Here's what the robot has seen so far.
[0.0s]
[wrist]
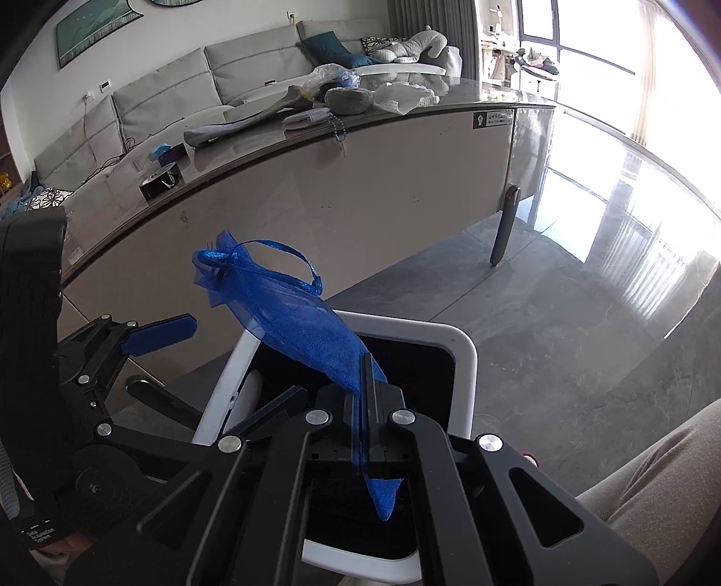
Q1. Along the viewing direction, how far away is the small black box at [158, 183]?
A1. The small black box at [158, 183] sits about 20 cm away.

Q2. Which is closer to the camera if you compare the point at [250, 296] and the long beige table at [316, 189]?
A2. The point at [250, 296] is closer.

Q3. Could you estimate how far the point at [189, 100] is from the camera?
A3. I'd say 121 cm.

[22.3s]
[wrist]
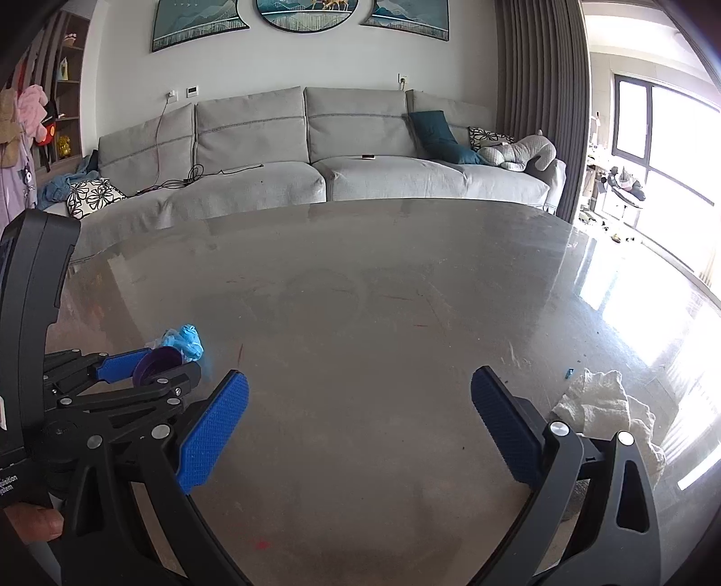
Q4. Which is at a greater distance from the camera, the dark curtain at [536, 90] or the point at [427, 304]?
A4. I'd go with the dark curtain at [536, 90].

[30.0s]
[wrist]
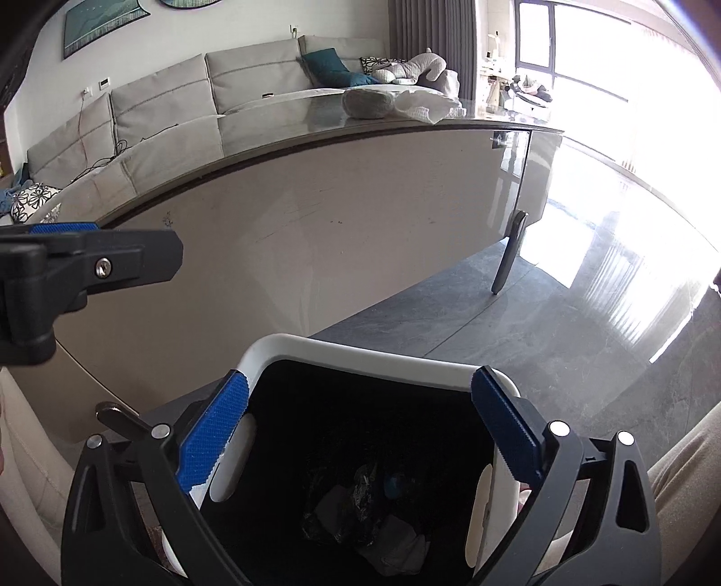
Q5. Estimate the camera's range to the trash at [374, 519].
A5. 26 cm or so.

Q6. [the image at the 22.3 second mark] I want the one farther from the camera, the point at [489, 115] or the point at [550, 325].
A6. The point at [489, 115], by depth.

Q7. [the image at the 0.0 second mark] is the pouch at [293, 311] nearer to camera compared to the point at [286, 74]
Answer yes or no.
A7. yes

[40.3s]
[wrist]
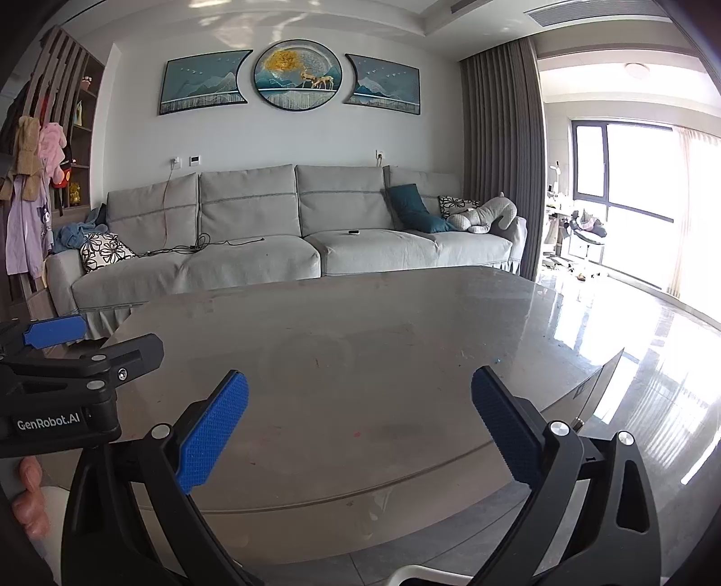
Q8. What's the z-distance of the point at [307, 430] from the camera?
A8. Close to 29 cm.

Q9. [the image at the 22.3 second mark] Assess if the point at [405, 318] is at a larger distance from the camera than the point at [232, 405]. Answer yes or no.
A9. yes

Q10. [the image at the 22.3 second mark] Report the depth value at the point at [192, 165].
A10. It's roughly 130 cm from the lens.

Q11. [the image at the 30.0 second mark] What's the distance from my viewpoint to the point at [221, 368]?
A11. Depth: 30 cm.

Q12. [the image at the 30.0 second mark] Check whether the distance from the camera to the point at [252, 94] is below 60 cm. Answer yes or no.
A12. no

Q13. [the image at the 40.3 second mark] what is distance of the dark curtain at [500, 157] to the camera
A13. Looks like 212 cm.

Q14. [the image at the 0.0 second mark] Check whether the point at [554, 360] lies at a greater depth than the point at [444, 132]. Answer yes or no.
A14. yes

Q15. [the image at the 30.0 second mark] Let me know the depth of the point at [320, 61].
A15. 145 cm or so.

